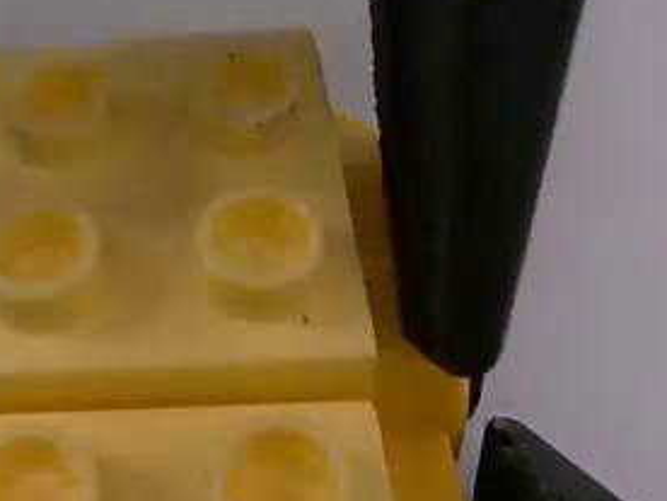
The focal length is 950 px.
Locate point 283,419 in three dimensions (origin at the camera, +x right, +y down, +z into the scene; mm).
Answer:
(-3, 11, 64)

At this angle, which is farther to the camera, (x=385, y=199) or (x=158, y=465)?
(x=385, y=199)

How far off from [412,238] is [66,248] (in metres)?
0.03

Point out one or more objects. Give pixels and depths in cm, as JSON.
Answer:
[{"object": "assembly", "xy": [151, 243], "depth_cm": 7.0}]

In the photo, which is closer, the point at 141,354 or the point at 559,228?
the point at 141,354

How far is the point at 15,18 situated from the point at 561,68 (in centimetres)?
11.0

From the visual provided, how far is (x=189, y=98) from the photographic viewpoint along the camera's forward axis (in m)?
0.08

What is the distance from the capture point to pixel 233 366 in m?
0.07

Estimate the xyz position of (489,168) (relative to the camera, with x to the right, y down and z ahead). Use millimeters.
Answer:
(11, -6, 70)

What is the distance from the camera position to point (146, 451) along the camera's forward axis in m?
0.06

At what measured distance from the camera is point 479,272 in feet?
0.25

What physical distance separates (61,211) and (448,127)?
29 mm

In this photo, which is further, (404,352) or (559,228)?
(559,228)

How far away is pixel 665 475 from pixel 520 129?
59mm

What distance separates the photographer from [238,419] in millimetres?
65

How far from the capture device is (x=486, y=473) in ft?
0.32

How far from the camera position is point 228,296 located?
6.8 cm

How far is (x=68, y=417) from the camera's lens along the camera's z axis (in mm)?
65
